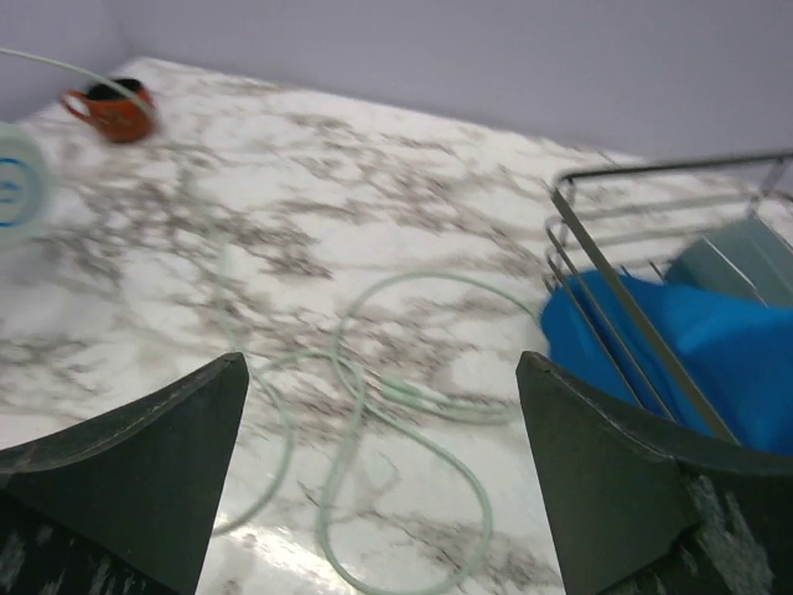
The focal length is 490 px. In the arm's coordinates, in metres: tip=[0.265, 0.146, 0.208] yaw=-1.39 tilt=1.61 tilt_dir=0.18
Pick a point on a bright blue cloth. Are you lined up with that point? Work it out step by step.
Bright blue cloth: pixel (734, 343)
Where the gripper would land if it went straight down: (398, 554)
Error right in the picture ~ 0.177 m
Error up in the picture ~ 0.062 m
Picture right, in the arm's axes = (cos(yaw), sin(yaw)) = (cos(-1.39), sin(-1.39)) = (0.180, -0.984)
Picture up, in the arm's axes = (-sin(yaw), cos(yaw)) = (0.984, 0.180)
Move = error right * picture right + error up * picture up = 0.177 * (0.180, -0.984) + 0.062 * (0.984, 0.180) = (0.093, -0.163) m
Target = tip + move = (0.265, 0.146) + (0.093, -0.163) = (0.358, -0.017) m
Length of the move = sqrt(0.093**2 + (-0.163)**2) = 0.188 m
Lined up (within 0.02 m)? 0.188 >= 0.02, so no
